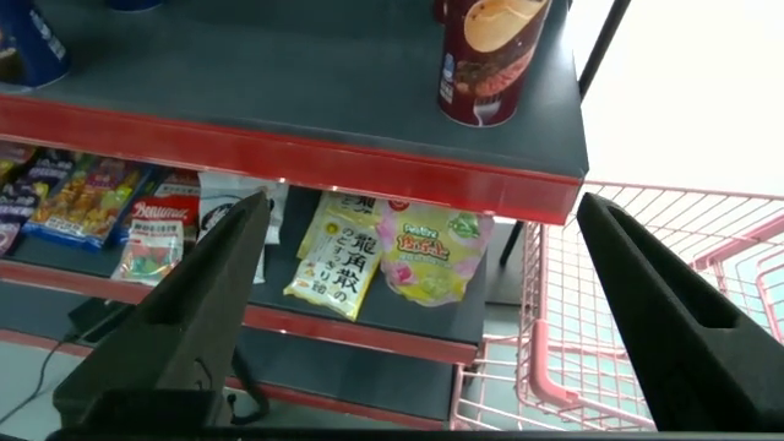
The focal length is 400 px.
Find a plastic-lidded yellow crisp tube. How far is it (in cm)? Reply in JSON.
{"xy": [338, 265], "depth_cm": 68.6}
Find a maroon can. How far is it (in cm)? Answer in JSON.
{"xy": [494, 26], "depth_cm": 24.8}
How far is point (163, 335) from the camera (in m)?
0.073
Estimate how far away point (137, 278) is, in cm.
69.3
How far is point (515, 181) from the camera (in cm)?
29.9
